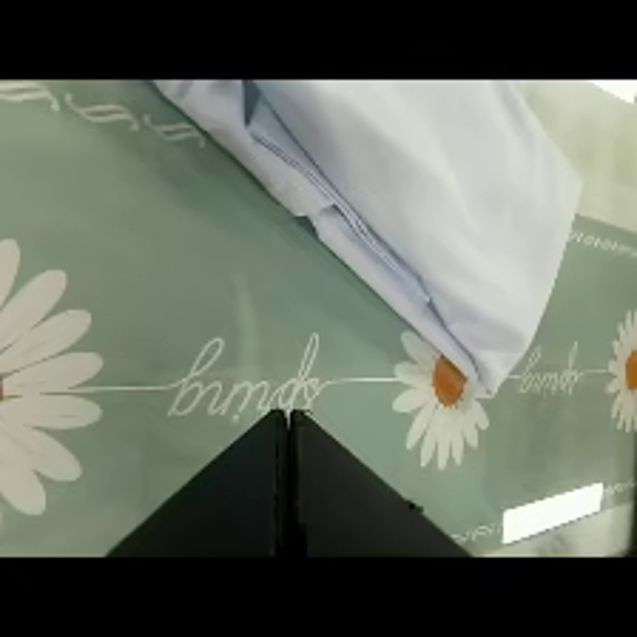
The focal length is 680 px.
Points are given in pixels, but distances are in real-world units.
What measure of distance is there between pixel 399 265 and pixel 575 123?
0.267 metres

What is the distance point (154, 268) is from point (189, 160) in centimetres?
5.3

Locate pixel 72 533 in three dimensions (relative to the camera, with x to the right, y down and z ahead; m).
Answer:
(-0.092, 0.084, 0.281)

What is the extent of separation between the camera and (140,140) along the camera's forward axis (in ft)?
0.969

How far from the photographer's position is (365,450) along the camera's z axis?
40.4cm

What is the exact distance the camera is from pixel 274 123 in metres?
0.346

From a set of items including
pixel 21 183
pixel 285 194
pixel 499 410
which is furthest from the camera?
pixel 499 410

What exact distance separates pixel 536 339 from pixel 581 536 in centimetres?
21.2

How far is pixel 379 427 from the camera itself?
0.412 metres

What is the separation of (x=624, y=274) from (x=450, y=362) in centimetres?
29.8

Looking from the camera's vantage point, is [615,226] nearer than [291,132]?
No

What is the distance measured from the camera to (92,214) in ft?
0.923

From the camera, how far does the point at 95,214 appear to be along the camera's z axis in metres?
0.282

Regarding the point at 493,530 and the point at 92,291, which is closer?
the point at 92,291

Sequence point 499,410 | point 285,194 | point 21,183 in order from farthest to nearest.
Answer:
point 499,410, point 285,194, point 21,183

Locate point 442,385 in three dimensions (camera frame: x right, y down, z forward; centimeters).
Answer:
(9.7, 3.7, 45.5)

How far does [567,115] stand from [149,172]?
1.316ft

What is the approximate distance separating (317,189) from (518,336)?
0.193m

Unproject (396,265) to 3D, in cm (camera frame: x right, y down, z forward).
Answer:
(6.0, -3.8, 41.3)

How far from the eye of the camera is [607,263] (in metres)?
0.629

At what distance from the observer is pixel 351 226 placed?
0.385 metres

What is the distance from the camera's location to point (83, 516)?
0.930ft

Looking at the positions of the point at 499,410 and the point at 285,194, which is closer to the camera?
the point at 285,194
